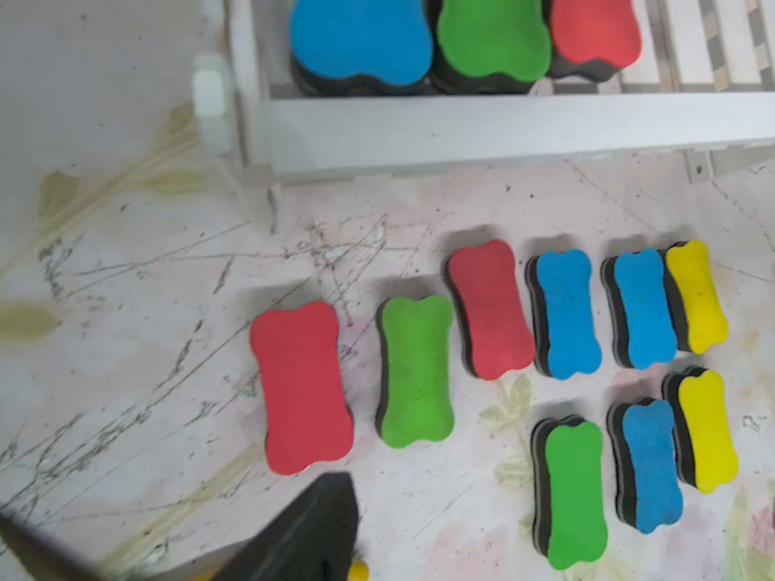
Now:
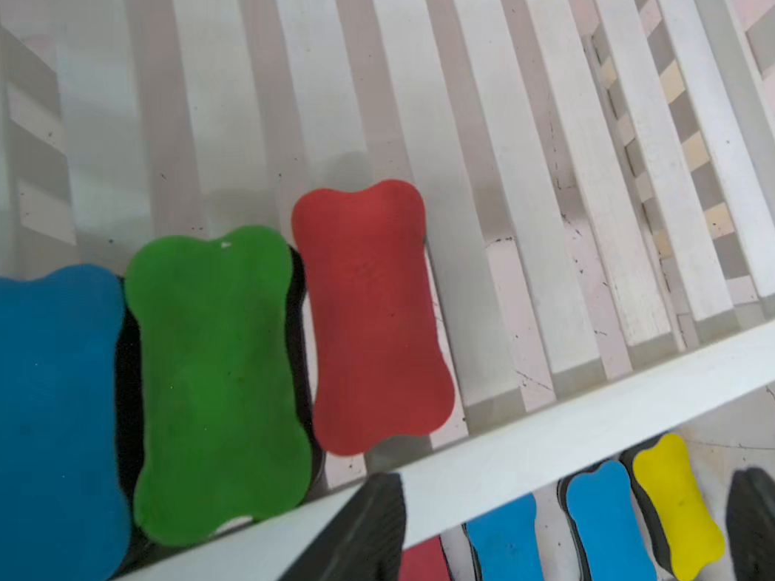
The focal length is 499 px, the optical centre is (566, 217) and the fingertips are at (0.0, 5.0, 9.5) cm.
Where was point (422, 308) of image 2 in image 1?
out of view
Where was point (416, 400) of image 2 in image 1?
[618, 37]
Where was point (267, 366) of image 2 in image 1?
out of view
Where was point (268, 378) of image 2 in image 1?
out of view
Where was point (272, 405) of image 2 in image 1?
[525, 2]
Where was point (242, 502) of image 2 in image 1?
[506, 61]
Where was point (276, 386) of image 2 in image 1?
out of view
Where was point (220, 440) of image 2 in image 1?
[492, 12]
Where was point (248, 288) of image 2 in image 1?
out of view
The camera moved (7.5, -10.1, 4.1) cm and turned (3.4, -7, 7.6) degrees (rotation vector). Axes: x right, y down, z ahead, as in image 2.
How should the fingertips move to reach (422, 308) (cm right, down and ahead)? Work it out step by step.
Match in image 1: out of view, so can't triangulate
Estimated depth ≈ 14.5 cm
Right of the camera = (x − centre x) × depth ÷ focal length = (422 − 566) × 14.5 ÷ 499 = -4.2 cm
Down from the camera = (y − centre y) × depth ÷ focal length = (308 − 217) × 14.5 ÷ 499 = 2.6 cm
From the fingertips = (right, down, depth) − fingertips = (-4.2, 2.6, 14.5) − (0.0, 5.0, 9.5) = (-4.2, -2.4, 5.0) cm
Is that point where the fingertips would close? no
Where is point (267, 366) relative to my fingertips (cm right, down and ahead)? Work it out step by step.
Match in image 1: out of view, so can't triangulate
Estimated depth ≈ 13.0 cm
Right of the camera ≈ -7.8 cm
Down from the camera ≈ 3.6 cm
From the fingertips = (right, down, depth) − fingertips = (-7.8, 3.6, 13.0) − (0.0, 5.0, 9.5) = (-7.8, -1.4, 3.5) cm
Is that point where the fingertips would close? no
